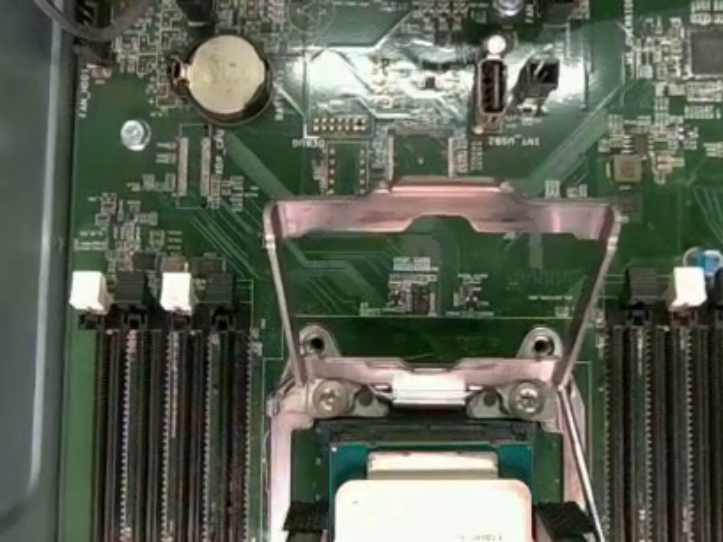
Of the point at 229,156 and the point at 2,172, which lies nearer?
the point at 2,172

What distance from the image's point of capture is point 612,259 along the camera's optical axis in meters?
0.170

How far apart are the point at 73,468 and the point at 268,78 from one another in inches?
4.21

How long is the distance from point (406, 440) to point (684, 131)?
0.103 meters

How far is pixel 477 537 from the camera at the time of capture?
142 millimetres

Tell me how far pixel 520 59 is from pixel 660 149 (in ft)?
0.137

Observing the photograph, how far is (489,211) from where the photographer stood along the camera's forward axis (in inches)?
6.56

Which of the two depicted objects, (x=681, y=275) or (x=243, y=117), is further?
(x=243, y=117)

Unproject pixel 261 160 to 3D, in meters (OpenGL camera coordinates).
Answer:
(-0.025, 0.028, -0.177)

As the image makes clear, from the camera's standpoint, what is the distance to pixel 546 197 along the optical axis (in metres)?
0.173

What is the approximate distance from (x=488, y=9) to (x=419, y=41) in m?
0.020

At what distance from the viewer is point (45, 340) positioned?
17.1cm

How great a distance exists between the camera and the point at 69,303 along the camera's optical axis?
16.0 cm

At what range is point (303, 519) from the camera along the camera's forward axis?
5.57 inches

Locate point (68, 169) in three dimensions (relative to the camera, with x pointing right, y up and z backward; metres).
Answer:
(-0.074, 0.026, -0.179)

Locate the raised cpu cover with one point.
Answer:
(435, 201)

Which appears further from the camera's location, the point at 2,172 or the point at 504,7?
the point at 504,7

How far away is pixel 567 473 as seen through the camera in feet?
0.547
